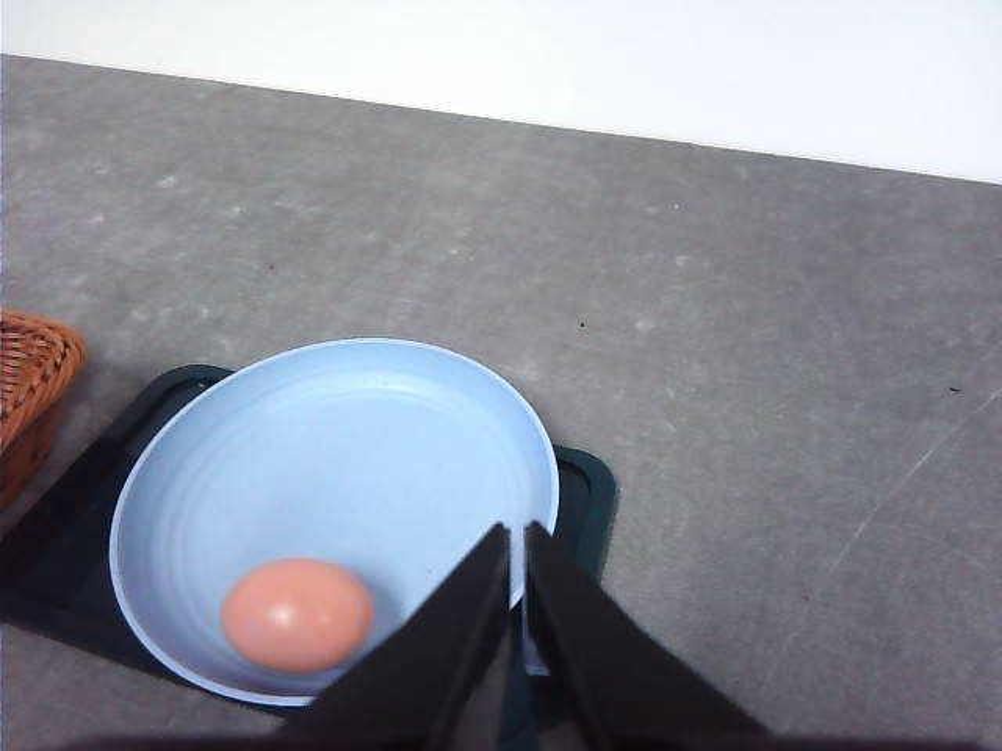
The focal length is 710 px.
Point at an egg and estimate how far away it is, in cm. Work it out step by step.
Position in the image: (298, 614)
Endpoints: (221, 615), (371, 615)
Size in the image = 371 - 221 = 150 px
True size ≈ 5.9 cm
Depth = focal length * true size / size in the image = 710 * 5.9 / 150 = 27.9 cm
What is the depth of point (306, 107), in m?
0.72
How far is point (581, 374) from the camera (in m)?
0.43
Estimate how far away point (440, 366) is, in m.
0.39
